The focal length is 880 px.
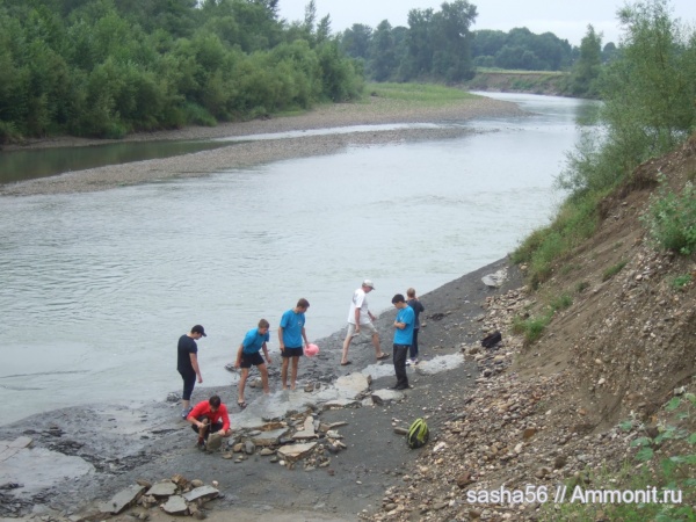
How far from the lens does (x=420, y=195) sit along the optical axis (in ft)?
121

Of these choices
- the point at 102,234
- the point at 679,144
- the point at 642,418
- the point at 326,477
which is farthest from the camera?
the point at 102,234

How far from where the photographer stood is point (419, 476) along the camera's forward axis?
10.3 metres

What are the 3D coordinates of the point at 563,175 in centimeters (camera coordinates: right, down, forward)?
(585, -232, 2394)

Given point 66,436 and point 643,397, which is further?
point 66,436

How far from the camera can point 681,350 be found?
9094 millimetres

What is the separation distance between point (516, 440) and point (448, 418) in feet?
5.95

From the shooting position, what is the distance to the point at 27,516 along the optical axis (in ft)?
32.9

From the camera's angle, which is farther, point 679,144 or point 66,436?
point 679,144

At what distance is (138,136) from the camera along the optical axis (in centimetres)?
6006

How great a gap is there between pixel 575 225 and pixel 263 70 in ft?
212

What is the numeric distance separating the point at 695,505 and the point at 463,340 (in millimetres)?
9176

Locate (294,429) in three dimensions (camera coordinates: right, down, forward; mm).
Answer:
(-738, 2310, 12047)

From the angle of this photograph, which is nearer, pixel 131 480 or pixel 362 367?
pixel 131 480

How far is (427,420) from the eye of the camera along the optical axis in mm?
11844

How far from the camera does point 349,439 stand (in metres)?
11.7

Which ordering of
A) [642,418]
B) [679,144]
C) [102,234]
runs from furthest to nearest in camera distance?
[102,234], [679,144], [642,418]

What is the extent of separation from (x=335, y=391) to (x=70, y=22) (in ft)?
237

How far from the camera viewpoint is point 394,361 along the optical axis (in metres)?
13.5

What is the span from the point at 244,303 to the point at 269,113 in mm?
59506

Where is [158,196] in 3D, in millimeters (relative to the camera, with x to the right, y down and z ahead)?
(-7850, -2665, 36438)

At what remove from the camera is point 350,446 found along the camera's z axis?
11.4 meters

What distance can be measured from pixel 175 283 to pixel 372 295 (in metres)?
5.13
